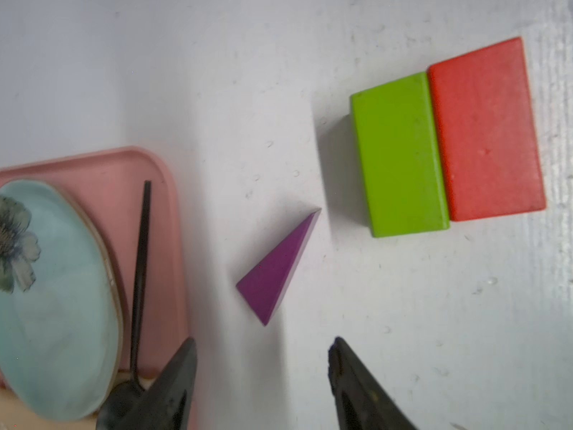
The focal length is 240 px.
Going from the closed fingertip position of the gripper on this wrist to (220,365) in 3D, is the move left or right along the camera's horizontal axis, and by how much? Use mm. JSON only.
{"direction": "left", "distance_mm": 39}

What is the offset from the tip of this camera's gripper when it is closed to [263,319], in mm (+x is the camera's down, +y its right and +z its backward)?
(4, -3, -34)

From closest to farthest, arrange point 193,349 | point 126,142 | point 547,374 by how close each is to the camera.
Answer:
point 193,349, point 547,374, point 126,142

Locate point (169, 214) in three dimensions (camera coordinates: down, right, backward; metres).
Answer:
(-0.001, -0.085, -0.167)

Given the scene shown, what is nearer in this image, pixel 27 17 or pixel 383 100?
pixel 383 100

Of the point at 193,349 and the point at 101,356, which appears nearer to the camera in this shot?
the point at 193,349

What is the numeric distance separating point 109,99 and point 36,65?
99 mm

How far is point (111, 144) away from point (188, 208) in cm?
8.8

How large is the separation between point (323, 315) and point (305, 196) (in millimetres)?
68

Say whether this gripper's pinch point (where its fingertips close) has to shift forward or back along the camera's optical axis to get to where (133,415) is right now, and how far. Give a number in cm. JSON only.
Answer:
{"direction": "back", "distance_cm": 3.8}

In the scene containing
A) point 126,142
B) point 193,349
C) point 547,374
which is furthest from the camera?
point 126,142

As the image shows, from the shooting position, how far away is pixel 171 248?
17.2cm

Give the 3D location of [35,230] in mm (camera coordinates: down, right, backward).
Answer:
(14, -232, -200)

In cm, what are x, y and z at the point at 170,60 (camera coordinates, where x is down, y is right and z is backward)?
(-10.3, -8.2, -16.1)

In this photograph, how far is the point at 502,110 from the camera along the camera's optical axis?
9.7 centimetres

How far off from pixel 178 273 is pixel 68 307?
0.411ft

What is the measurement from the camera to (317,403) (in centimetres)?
15.8

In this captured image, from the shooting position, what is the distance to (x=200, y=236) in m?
0.169

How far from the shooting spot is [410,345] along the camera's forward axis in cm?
14.1

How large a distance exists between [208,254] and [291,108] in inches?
4.21

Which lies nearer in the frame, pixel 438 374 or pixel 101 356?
pixel 438 374

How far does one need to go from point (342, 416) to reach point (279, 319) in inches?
3.04

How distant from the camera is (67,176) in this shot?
0.635ft

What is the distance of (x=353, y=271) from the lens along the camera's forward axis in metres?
0.144

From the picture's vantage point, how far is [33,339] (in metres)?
0.214

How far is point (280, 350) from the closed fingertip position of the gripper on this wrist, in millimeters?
74

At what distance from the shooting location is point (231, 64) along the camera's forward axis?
5.92 inches
